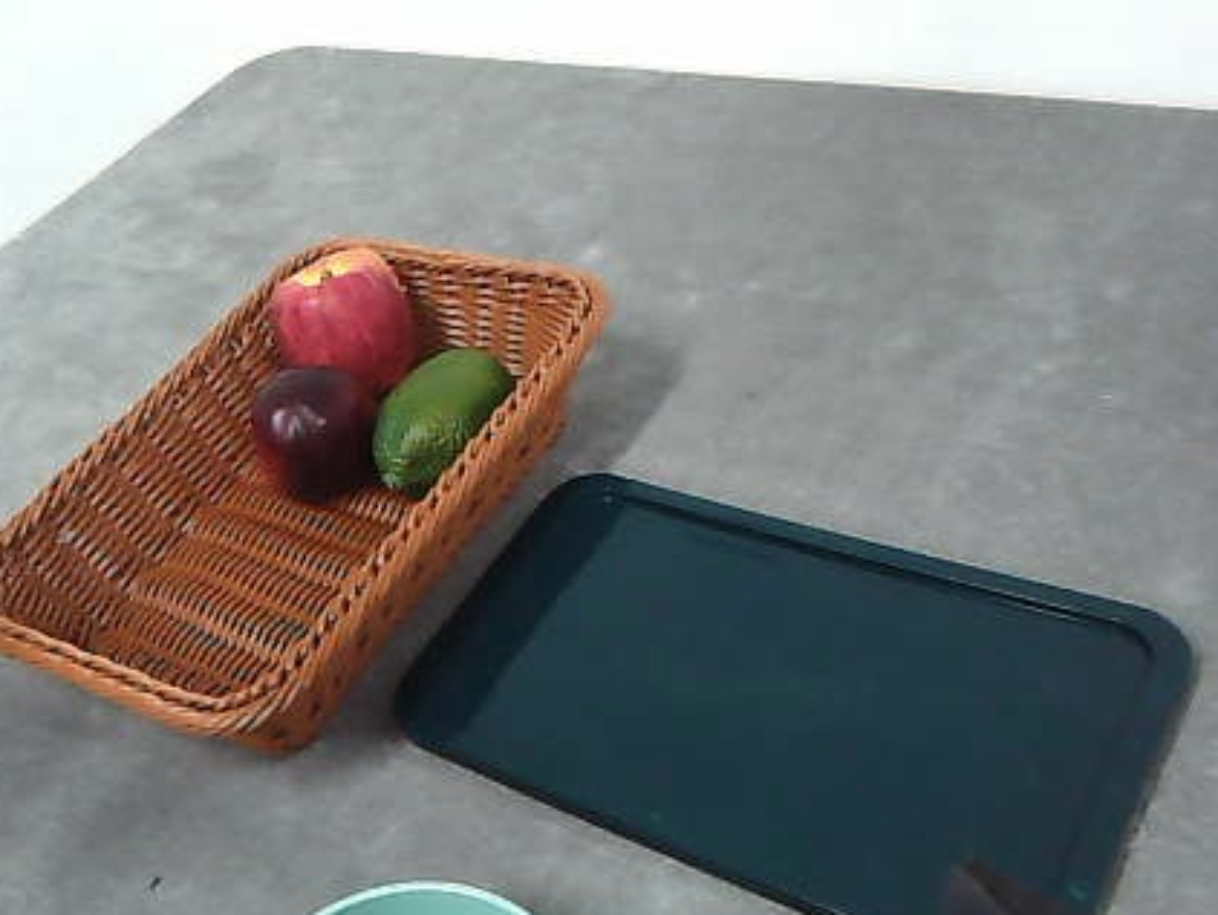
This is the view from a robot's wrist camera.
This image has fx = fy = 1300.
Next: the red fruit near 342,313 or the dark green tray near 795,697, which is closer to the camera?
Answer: dark green tray
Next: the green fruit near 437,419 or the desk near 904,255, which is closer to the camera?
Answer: green fruit
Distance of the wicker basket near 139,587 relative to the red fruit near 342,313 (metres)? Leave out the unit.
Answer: 0.162
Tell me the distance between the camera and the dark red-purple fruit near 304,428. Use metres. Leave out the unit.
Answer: 0.590
